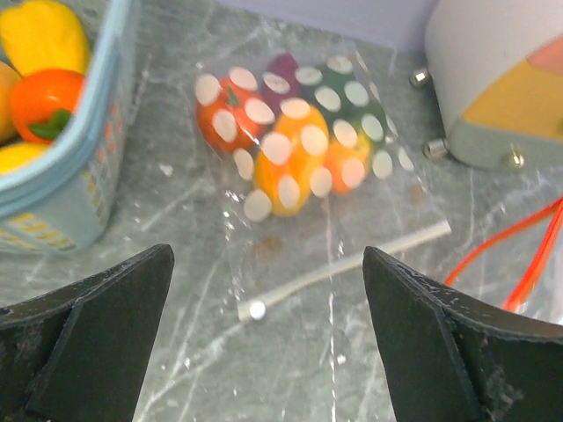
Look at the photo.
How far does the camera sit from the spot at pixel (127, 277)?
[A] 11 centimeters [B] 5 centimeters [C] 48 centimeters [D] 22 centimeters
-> [A]
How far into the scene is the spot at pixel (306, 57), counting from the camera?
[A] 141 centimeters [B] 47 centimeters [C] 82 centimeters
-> [B]
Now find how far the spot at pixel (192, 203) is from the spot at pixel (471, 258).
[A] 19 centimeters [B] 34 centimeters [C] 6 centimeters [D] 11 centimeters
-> [B]
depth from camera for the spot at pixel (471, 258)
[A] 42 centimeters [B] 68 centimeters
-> [A]
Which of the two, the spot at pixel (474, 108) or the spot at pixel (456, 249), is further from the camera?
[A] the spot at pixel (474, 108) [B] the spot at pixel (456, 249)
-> [B]
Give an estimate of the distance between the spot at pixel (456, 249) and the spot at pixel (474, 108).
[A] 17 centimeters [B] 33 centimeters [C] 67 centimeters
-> [A]
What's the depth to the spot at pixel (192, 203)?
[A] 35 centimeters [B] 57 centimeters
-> [A]
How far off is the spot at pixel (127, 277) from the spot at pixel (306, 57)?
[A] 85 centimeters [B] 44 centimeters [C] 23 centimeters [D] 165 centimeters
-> [B]
